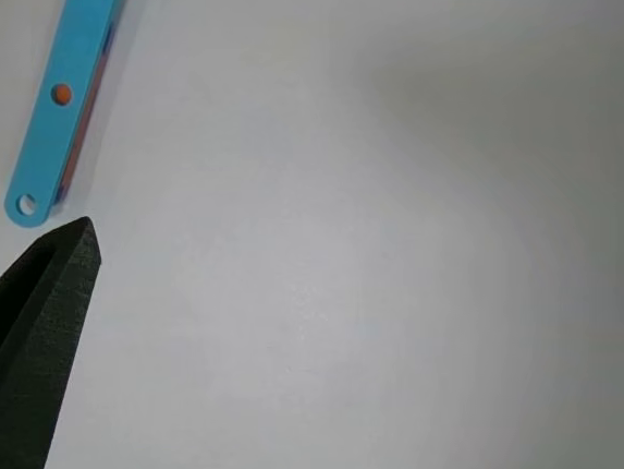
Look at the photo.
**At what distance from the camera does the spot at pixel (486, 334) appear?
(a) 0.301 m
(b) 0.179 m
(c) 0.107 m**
a

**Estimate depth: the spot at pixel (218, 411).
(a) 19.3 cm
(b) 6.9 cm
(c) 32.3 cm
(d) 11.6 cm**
c

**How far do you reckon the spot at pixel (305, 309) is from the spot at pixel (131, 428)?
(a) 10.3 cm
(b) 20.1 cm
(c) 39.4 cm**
a

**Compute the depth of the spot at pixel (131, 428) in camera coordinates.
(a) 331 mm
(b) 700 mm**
a

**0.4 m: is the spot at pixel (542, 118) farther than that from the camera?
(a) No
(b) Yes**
a

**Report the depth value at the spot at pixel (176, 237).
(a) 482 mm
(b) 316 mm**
b

